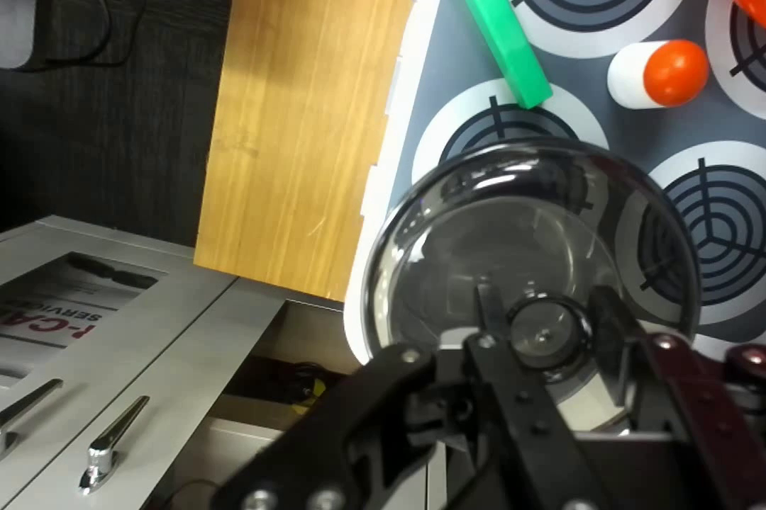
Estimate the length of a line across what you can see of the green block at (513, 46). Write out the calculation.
Real size ≈ 1.9 cm
Opposite edges: (493, 57), (527, 40)
Size in pixels = √((527 − 493)² + (57 − 40)²) = 38 px
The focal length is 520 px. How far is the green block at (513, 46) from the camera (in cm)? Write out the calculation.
Depth = focal length × real size / size in pixels = 520 × 1.9 / 38 = 26.0 cm
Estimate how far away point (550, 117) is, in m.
0.30
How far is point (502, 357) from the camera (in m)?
0.12
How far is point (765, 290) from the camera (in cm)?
34.0
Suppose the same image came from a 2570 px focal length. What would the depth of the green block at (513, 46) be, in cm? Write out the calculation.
Depth = focal length × real size / size in pixels = 2570 × 1.9 / 38 = 128.5 cm
